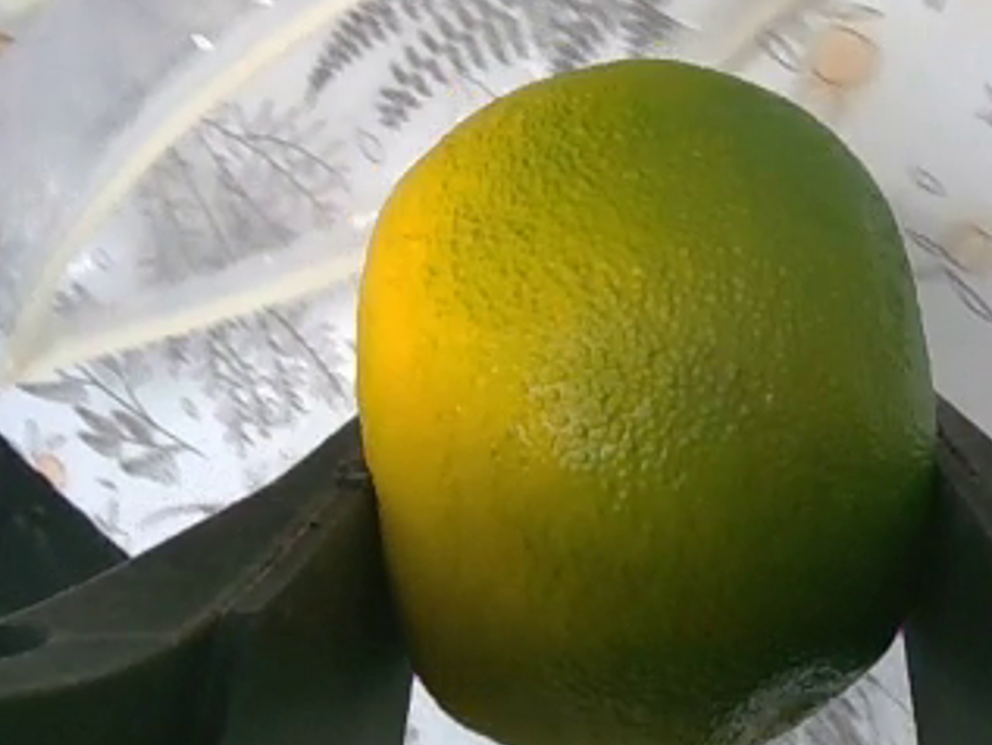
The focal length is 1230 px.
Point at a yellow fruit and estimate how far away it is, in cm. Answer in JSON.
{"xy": [649, 402], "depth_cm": 10.6}
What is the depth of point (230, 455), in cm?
29.6
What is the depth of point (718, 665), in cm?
10.9
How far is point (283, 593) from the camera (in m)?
0.086
